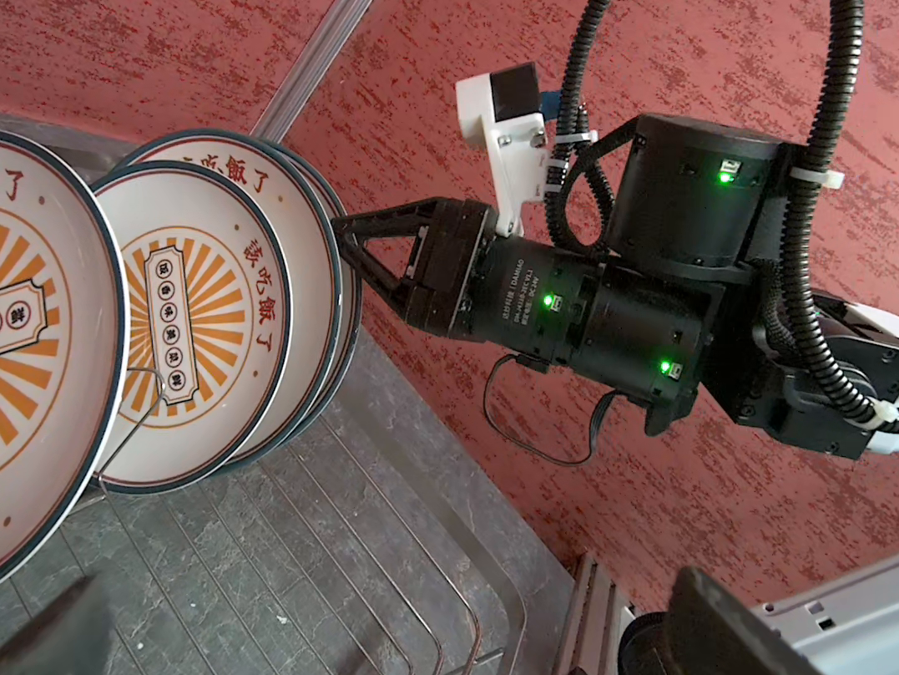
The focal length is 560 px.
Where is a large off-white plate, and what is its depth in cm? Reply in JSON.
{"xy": [204, 265], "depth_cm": 33.5}
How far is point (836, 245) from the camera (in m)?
0.609
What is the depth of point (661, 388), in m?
0.257
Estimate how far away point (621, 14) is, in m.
0.695
